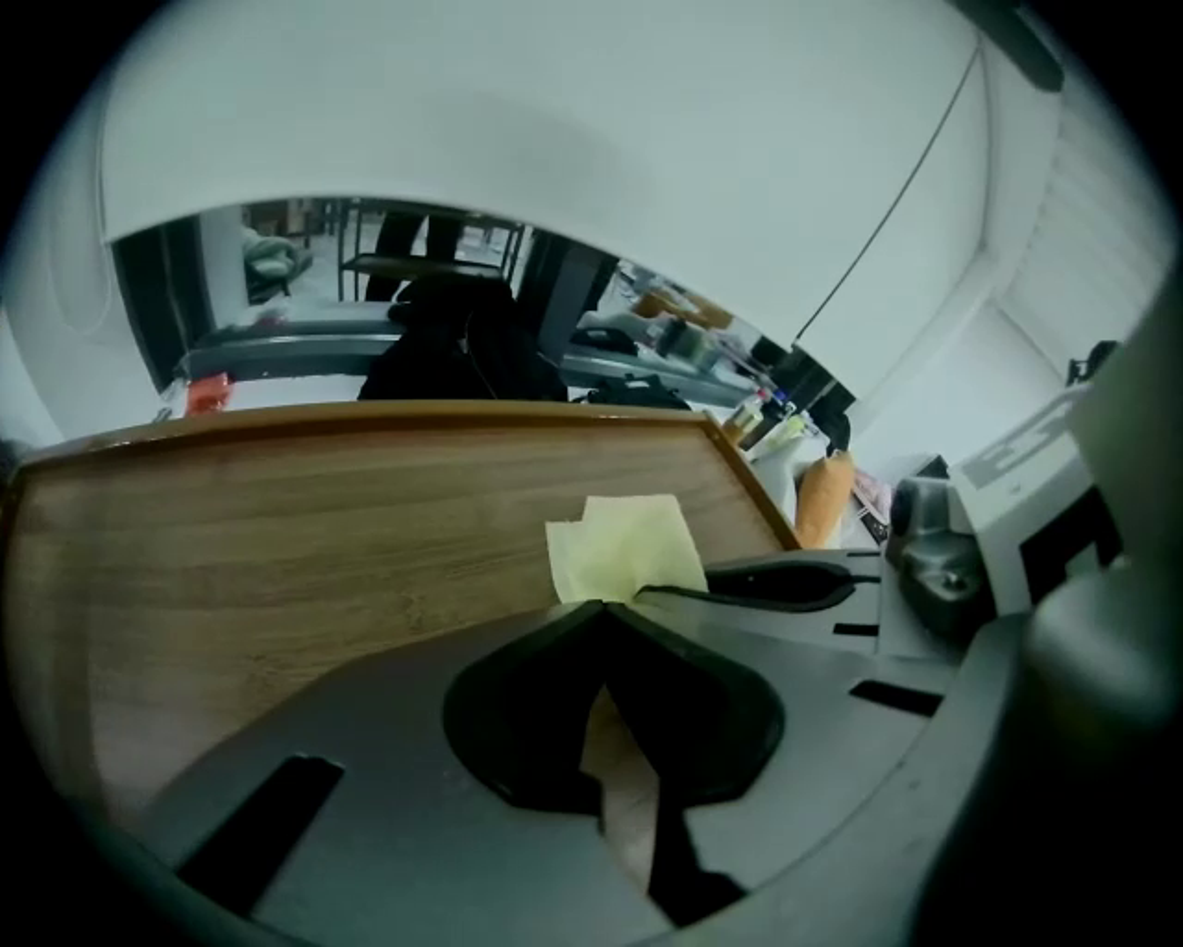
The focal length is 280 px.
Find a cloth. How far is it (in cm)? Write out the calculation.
Pixel: (631, 544)
Edges: (549, 558), (692, 538)
Size in pixels = sqrt((692 - 549)^2 + (558 - 538)^2) = 144 px
True size: about 7.0 cm
Distance from the camera = focal length * true size / size in pixels = 280 * 7.0 / 144 = 13.6 cm
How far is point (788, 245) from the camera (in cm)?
49.5
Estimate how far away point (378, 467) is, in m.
0.12
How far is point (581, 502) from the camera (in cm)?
15.9
